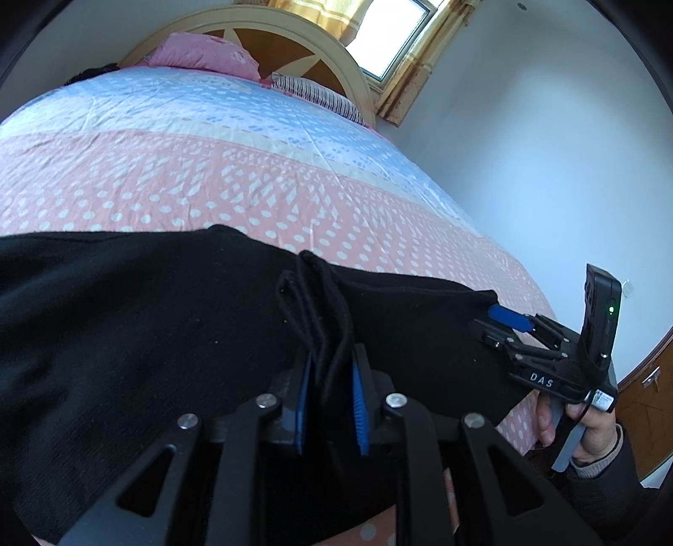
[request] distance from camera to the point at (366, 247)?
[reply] 25.2 centimeters
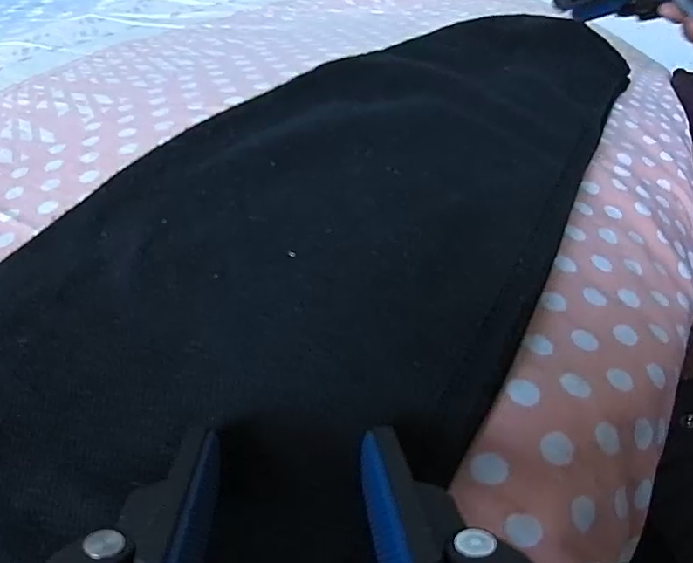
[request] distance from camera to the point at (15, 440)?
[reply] 10.6 centimeters
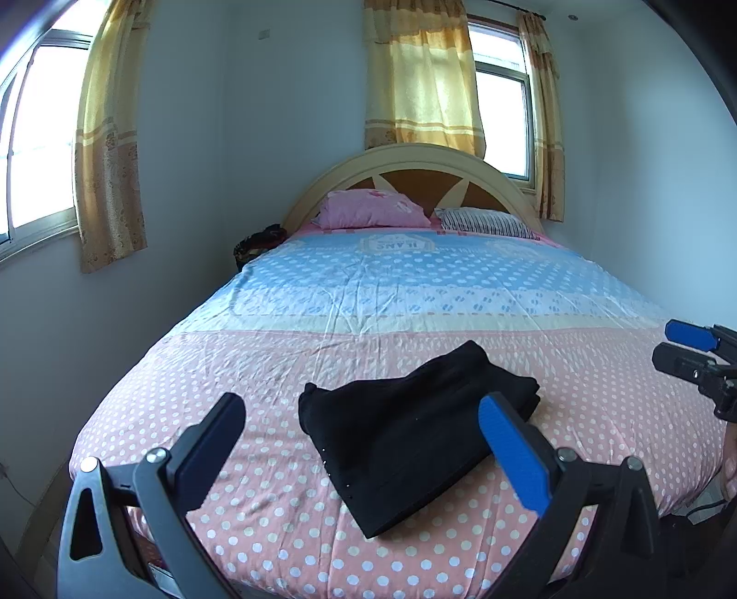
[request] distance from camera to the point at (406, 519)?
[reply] 21.0 centimeters
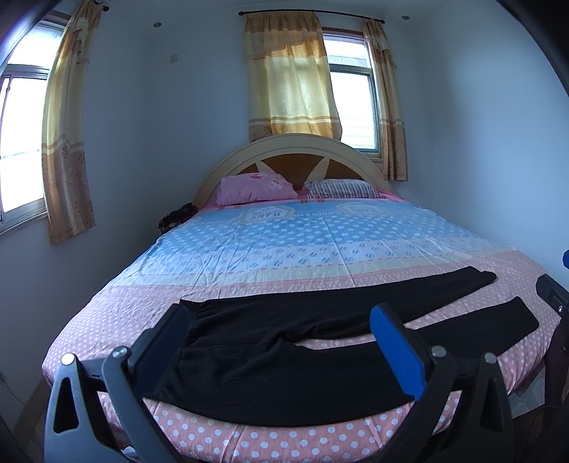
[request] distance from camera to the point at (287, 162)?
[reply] 185.1 centimeters
